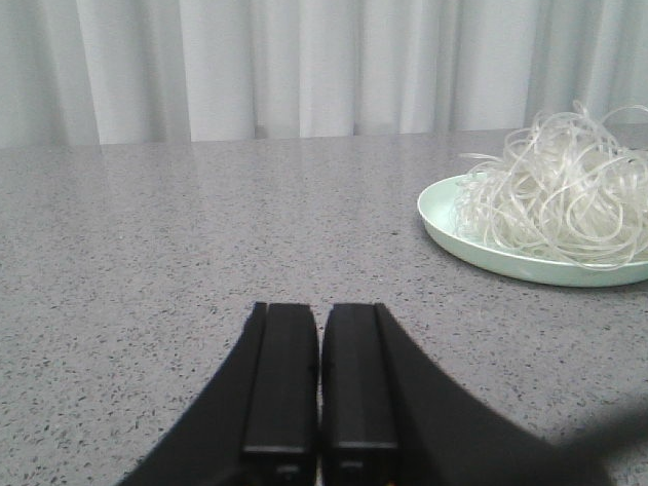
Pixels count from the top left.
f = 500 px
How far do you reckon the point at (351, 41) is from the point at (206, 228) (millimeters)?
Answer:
391 mm
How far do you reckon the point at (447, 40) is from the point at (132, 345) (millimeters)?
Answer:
611 mm
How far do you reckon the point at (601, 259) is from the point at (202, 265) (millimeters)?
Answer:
251 mm
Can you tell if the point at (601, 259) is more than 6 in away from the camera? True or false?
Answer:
true
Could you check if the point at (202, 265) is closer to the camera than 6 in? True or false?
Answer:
false
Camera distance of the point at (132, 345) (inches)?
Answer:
10.6 in
